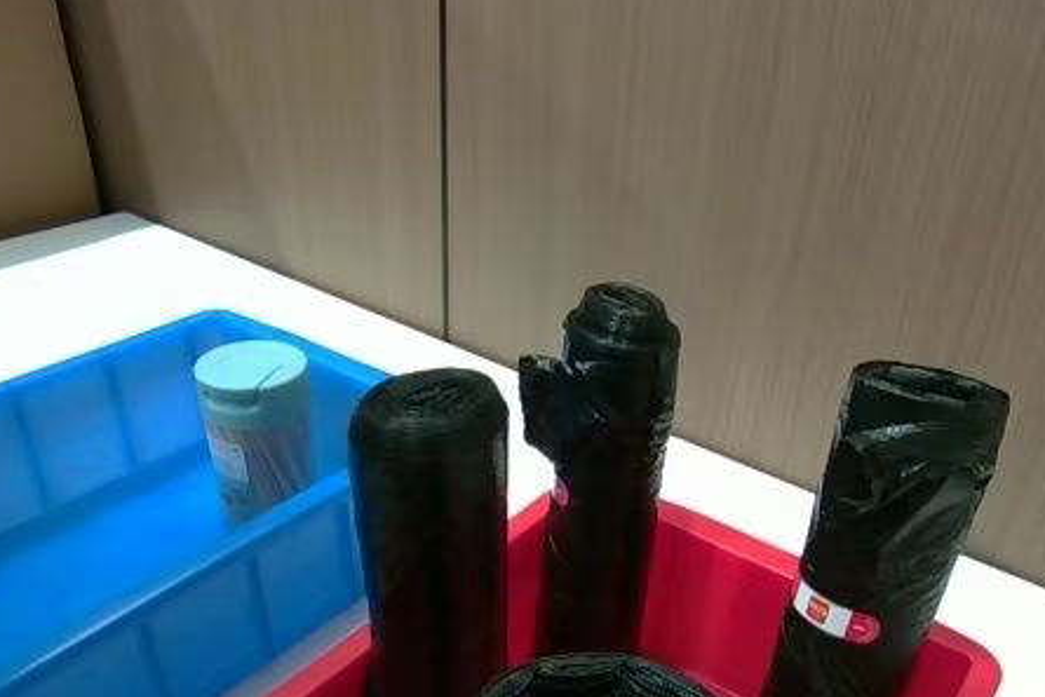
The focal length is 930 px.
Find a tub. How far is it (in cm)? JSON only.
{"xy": [252, 418], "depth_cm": 41.3}
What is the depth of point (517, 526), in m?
0.356
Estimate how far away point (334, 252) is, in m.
0.670
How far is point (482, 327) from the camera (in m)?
0.615
